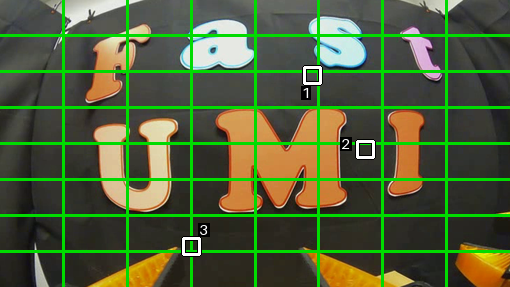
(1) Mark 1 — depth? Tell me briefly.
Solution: Close to 24.6 inches.
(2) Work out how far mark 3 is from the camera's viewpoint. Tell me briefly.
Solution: Looks like 22.8 inches.
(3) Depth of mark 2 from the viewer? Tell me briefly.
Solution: Somewhere near 23.8 inches.
